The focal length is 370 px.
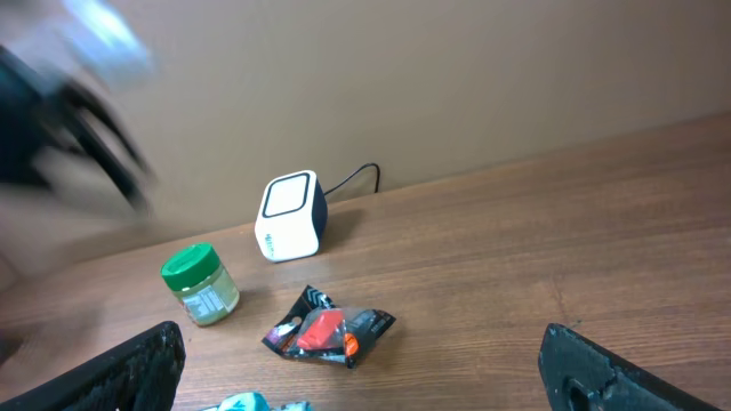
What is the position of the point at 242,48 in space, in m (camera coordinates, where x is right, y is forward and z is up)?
(-0.185, 0.572, 0.242)

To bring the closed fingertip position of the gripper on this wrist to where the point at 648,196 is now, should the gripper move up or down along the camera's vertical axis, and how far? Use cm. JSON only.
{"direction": "up", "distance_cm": 4.3}

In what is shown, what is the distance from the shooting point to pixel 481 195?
1.721 feet

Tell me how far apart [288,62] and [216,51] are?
11.7 cm

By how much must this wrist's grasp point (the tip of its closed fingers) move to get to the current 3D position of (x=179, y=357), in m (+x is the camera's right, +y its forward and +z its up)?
(-0.046, -0.001, -0.004)

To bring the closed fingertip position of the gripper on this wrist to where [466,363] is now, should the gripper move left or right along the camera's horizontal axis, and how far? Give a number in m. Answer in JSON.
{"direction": "right", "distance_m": 0.084}

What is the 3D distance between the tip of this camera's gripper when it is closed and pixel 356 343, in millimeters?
233

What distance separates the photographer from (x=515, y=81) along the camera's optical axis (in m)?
0.539

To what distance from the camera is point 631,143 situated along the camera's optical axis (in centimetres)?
52.1

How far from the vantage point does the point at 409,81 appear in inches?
22.09

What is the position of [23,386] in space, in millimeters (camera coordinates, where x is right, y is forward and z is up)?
(-429, 467, -231)

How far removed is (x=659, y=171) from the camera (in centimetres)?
44.1

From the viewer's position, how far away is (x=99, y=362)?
0.069 m

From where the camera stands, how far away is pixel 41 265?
86.8 centimetres

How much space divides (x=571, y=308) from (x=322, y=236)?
13.89 inches

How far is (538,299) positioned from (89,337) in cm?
58.9

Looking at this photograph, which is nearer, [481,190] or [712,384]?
[712,384]

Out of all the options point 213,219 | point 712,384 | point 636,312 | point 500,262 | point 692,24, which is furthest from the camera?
point 213,219

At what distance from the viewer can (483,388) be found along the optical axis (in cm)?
27.4

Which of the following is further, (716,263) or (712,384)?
(716,263)

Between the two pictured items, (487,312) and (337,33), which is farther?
(337,33)

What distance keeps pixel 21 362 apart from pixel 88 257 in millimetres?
353

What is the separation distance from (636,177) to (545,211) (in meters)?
0.120

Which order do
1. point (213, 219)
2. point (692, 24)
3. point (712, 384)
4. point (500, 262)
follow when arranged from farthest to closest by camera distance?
point (213, 219), point (692, 24), point (500, 262), point (712, 384)

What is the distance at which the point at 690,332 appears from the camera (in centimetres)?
26.1

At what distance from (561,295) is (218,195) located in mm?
600

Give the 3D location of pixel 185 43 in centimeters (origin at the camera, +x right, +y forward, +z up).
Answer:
(-27.8, 58.0, 25.4)
